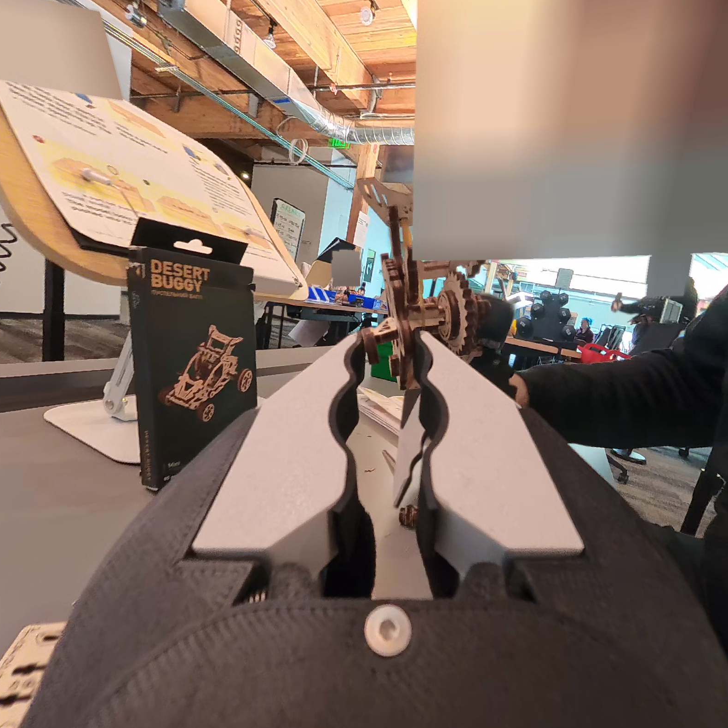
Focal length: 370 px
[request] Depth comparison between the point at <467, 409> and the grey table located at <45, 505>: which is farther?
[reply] grey table located at <45, 505>
